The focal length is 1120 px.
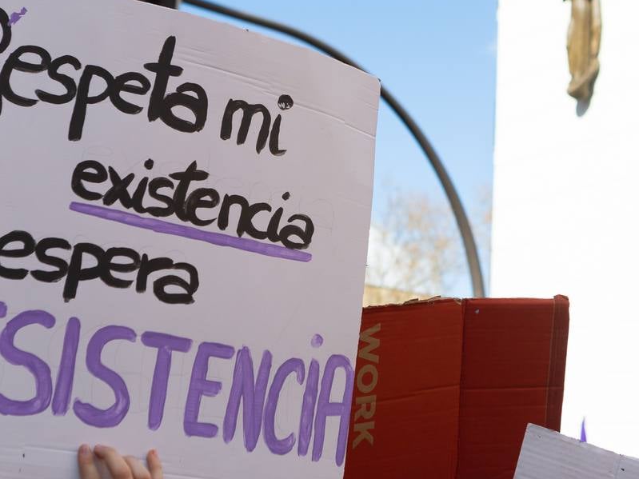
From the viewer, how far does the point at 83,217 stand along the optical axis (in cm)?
198

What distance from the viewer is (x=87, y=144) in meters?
2.00

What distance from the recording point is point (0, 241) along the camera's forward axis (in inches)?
75.9

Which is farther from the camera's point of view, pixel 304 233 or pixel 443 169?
pixel 443 169

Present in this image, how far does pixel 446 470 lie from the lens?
8.55ft

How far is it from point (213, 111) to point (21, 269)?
457 mm

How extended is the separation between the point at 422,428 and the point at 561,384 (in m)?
0.38

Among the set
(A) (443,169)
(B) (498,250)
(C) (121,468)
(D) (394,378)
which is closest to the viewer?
(C) (121,468)

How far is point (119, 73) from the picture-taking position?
80.2 inches

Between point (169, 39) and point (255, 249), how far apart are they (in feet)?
1.38

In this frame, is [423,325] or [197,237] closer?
[197,237]

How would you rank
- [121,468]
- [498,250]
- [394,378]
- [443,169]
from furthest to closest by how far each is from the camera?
[498,250]
[443,169]
[394,378]
[121,468]

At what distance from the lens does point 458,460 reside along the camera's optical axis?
2.62 meters

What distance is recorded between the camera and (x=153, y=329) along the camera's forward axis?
2.01 m

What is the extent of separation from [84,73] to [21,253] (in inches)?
13.5

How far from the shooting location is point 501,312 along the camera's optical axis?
2662 millimetres

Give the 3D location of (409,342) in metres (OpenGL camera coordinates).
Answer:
(0.20, -0.23, -2.54)

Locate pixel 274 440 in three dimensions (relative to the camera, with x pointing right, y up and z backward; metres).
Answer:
(-0.08, -0.37, -2.08)

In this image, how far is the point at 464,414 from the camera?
103 inches

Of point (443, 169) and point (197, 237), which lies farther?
point (443, 169)

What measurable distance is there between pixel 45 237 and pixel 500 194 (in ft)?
76.1

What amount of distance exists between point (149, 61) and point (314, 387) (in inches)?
26.8

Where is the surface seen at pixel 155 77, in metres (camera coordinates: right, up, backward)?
(-0.30, 0.30, -2.06)
